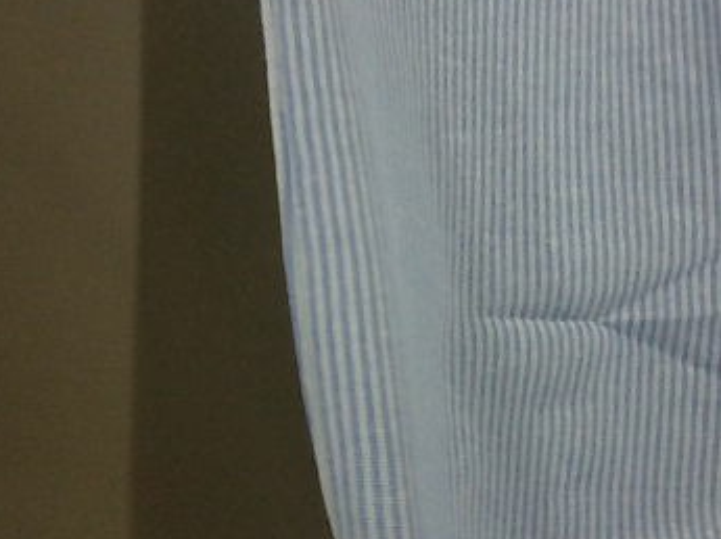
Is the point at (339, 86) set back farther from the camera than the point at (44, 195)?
no
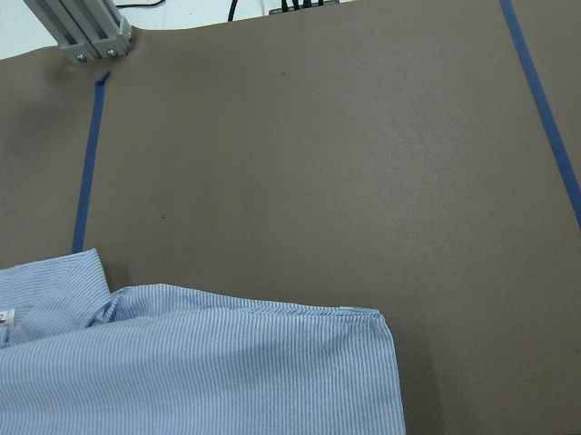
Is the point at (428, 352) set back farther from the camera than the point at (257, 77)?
no
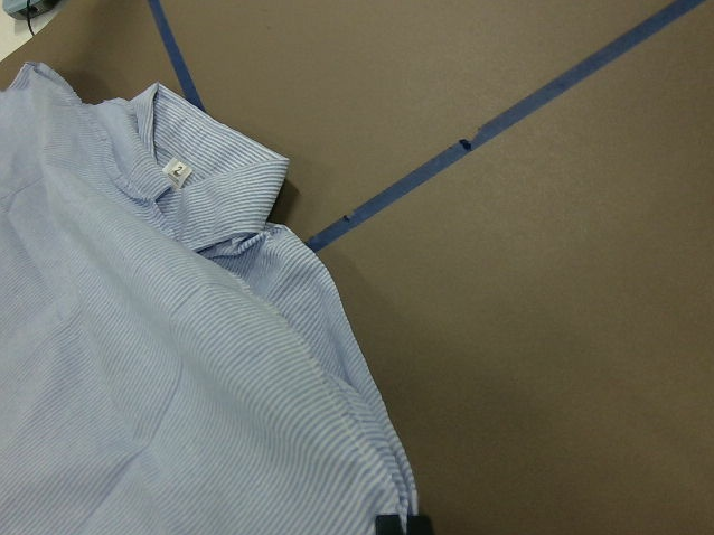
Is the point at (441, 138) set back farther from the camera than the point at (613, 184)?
yes
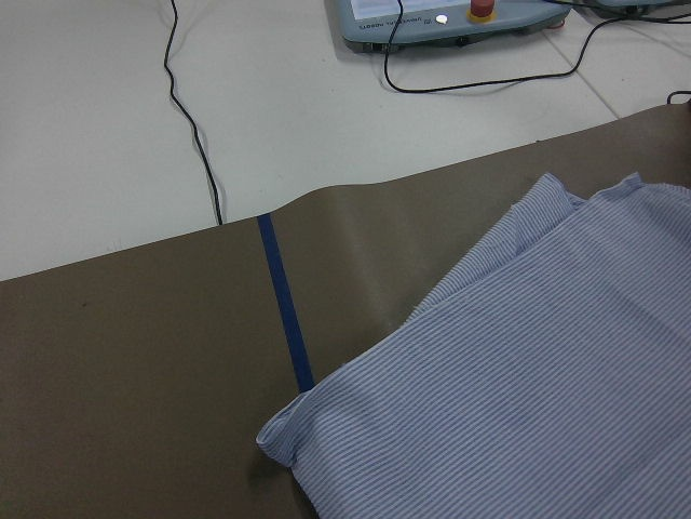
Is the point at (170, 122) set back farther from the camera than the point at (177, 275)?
yes
